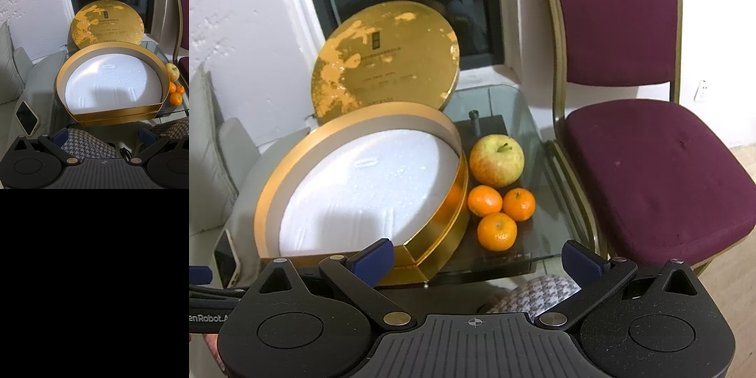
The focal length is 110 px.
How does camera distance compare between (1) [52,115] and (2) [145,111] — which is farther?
(1) [52,115]

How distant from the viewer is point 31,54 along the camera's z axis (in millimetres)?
619

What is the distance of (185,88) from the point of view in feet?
1.253

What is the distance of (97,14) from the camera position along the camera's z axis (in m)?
0.465

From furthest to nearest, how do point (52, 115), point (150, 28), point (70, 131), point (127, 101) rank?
point (150, 28), point (52, 115), point (127, 101), point (70, 131)

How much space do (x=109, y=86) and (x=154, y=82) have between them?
167 millimetres

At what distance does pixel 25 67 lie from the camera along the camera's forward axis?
58.9 centimetres

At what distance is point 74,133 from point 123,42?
40.1cm

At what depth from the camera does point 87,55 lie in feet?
1.522

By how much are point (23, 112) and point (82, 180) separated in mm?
457

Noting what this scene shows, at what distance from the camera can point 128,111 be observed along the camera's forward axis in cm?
25.3

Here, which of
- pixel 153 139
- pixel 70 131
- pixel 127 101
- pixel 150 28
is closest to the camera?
pixel 153 139

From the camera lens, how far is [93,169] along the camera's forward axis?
4.9 cm

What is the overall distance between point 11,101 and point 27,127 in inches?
13.63

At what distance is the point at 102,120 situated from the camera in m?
0.279

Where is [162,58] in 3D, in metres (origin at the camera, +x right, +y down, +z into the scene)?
(0.372, -0.207, 0.506)

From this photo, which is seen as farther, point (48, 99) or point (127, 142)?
point (127, 142)

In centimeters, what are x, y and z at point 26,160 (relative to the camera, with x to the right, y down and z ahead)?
(-4.5, 4.0, 5.1)

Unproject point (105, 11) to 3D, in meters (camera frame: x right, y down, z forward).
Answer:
(0.047, -0.442, 0.456)

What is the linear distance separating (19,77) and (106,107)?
513 mm

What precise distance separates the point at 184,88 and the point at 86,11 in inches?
24.99

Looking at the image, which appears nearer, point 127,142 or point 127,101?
point 127,101

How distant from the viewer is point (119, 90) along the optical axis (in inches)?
14.30
